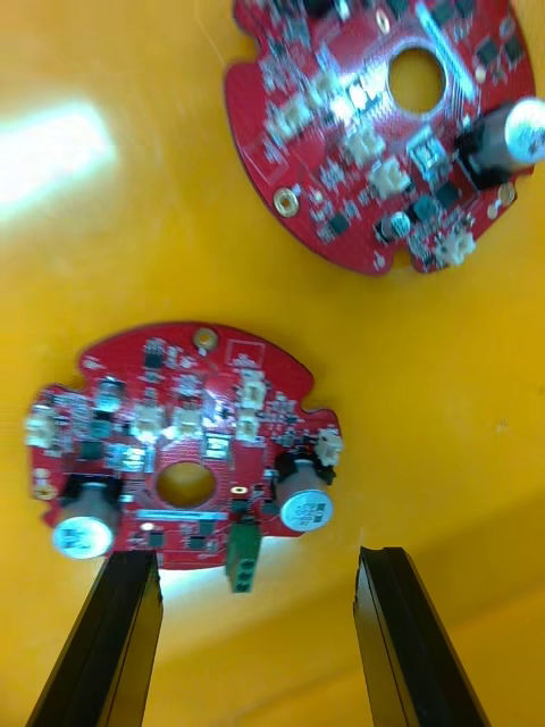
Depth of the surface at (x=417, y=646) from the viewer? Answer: Roughly 7.3 centimeters.
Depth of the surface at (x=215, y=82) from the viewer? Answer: Roughly 11.7 centimeters.
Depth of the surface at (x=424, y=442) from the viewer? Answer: Roughly 15.7 centimeters.
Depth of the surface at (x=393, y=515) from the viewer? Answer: Roughly 16.3 centimeters.
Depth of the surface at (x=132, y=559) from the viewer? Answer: Roughly 9.7 centimeters.
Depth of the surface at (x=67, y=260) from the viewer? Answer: Roughly 12.3 centimeters.
